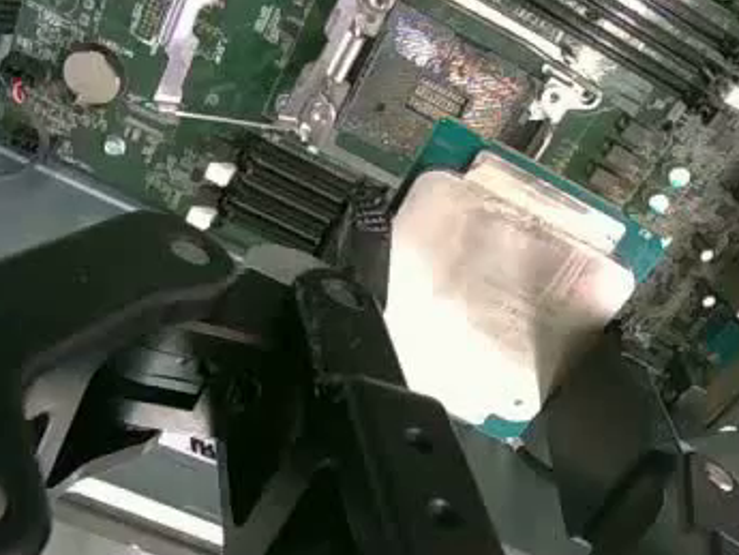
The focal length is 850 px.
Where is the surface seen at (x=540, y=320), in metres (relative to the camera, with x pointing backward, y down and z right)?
(-0.147, 0.008, 0.030)

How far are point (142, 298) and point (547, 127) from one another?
24.5 cm

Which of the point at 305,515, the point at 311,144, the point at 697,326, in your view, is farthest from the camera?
the point at 697,326

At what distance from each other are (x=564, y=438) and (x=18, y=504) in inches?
4.00

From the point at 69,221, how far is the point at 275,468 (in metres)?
0.242

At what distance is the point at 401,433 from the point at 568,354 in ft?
0.238

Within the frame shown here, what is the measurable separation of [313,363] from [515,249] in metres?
0.057

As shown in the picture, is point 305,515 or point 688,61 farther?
point 688,61

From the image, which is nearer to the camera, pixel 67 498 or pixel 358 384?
pixel 358 384

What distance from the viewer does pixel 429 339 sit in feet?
0.483

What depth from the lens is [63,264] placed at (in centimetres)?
9.1

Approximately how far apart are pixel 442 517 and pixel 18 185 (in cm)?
28.4

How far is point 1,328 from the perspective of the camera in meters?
0.078

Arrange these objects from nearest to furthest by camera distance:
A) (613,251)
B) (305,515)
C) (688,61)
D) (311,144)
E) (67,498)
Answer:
(305,515)
(613,251)
(67,498)
(688,61)
(311,144)

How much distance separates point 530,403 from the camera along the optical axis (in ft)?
0.503

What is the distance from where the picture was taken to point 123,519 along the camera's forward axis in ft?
0.739

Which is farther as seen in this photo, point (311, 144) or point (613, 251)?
point (311, 144)

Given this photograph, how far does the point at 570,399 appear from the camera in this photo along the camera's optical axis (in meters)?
0.147

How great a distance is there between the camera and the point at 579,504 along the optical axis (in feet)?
0.424

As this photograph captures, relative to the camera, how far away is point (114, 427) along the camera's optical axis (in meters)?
0.104

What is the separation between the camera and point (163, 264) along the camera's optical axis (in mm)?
99

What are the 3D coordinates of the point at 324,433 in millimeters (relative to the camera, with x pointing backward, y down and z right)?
(-90, 17, -5)

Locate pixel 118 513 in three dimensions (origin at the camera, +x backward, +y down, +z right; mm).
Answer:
(-224, 62, -66)
